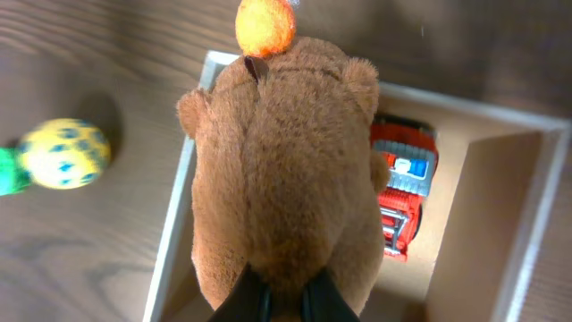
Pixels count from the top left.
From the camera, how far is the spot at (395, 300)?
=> 244 mm.
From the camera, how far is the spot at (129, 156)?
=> 297 mm.
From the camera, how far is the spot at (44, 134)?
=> 245 mm.
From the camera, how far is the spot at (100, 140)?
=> 274 mm.
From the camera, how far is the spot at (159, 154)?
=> 290 mm.
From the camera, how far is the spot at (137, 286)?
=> 294 mm.
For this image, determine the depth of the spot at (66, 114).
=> 312 mm.
